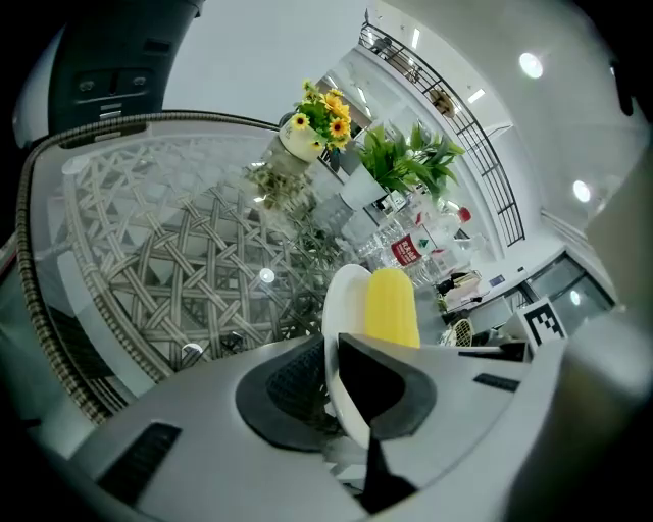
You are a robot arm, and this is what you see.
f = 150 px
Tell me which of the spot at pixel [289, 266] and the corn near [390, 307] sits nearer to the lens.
The corn near [390, 307].
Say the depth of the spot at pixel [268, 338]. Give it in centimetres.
Around 12.2 cm.
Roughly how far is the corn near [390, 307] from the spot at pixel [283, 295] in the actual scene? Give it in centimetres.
Around 10.7 cm.
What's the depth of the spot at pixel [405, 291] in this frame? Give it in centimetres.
Around 14.1 cm.
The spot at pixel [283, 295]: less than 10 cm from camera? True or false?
False.
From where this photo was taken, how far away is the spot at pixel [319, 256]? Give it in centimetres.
Around 23.1 cm.
